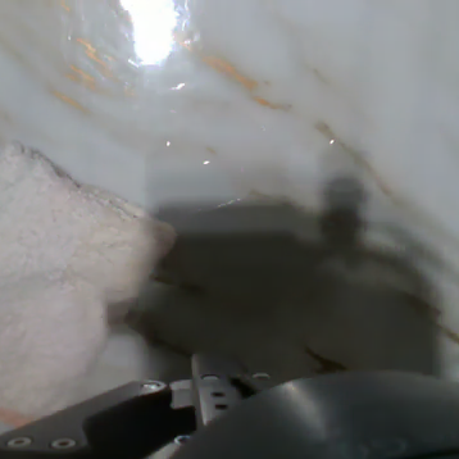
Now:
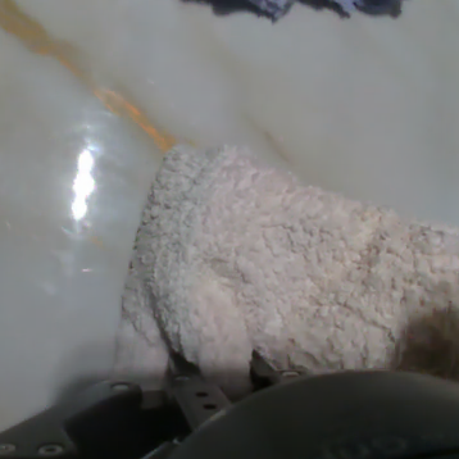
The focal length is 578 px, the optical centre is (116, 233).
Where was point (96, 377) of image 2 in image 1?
[222, 225]
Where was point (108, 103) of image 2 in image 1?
[212, 64]
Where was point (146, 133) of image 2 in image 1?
[237, 79]
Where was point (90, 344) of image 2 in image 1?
[216, 208]
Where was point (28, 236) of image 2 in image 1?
[174, 153]
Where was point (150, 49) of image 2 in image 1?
[235, 23]
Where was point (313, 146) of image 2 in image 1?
[345, 70]
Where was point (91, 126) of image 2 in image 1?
[203, 80]
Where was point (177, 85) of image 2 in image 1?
[254, 44]
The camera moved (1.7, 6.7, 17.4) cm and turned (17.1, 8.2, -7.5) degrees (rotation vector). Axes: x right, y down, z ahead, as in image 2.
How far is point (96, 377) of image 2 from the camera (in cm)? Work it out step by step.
In image 1: (222, 225)
Lens distortion: small
Corrected for the turn = (222, 225) rotated by (-17.1, -8.2, 7.5) degrees = (129, 410)
Parallax in x = 129 - 96 = 33 px
Pixels from centre = 129 - 116 = 13 px
Depth = (focal length * move right - pixels from centre * move ahead) / parallax = (578 * 1.7 - 13 * 17.4) / 33 = (982.6 - 226.2) / 33 = 756.4 / 33 = 22.9 cm
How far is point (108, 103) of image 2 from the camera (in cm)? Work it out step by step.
In image 1: (212, 64)
Lens distortion: small
Corrected for the turn = (212, 64) rotated by (-17.1, -8.2, 7.5) degrees = (135, 250)
Parallax in y = 250 - 103 = 147 px
Pixels from centre = 250 - 233 = 17 px
Depth = (focal length * move down - pixels from centre * move ahead) / parallax = (578 * 6.7 - 17 * 17.4) / 147 = (3872.6 - 295.8) / 147 = 3576.8 / 147 = 24.3 cm
